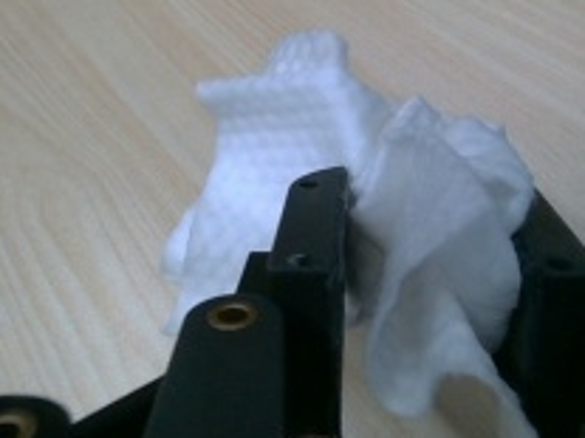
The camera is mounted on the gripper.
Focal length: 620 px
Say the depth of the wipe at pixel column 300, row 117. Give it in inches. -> The wipe at pixel column 300, row 117 sits about 3.8 in away.
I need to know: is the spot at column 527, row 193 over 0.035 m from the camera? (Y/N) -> Y.
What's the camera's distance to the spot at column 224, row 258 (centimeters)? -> Roughly 9.9 cm.
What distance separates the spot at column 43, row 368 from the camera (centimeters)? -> I'd say 15.9 cm.
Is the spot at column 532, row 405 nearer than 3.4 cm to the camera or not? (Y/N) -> N.
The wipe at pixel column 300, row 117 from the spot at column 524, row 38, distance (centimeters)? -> Roughly 9.7 cm in a straight line.
